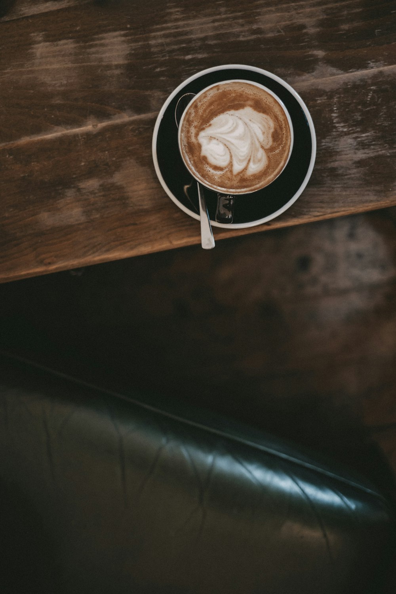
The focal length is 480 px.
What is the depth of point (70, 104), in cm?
45.0
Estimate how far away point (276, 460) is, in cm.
50.4
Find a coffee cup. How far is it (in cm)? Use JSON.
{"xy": [235, 140], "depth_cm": 40.7}
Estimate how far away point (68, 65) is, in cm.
44.9
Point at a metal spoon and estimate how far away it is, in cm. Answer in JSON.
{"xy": [202, 202], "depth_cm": 42.1}
